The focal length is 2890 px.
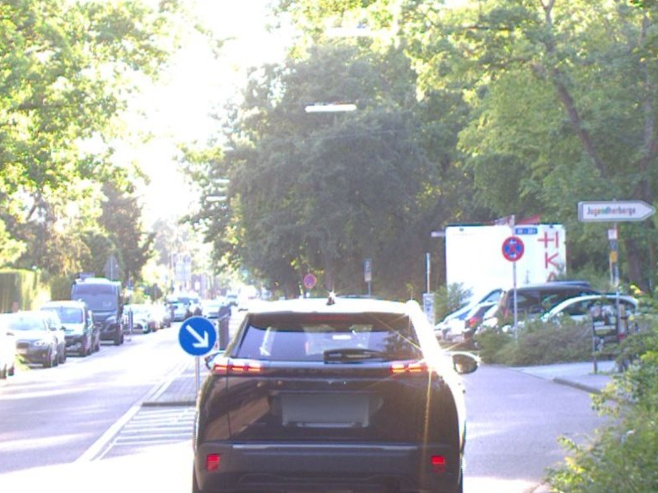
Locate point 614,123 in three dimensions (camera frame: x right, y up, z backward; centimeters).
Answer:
(682, 292, -6939)

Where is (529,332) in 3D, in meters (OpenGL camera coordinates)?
(4.67, -1.99, -67.59)

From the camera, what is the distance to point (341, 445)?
1771 centimetres

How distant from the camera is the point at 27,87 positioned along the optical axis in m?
50.4

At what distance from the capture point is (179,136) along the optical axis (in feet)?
190

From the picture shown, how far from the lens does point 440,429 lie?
1778cm

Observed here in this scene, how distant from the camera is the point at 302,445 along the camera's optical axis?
58.1 ft

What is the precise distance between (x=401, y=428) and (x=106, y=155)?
4685cm

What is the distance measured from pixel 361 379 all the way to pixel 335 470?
0.58m

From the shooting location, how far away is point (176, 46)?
187 ft

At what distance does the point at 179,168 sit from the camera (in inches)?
2300

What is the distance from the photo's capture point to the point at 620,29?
6417 centimetres

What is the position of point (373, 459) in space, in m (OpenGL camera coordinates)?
(0.27, -1.29, -17.64)

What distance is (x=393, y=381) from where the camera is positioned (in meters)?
17.8
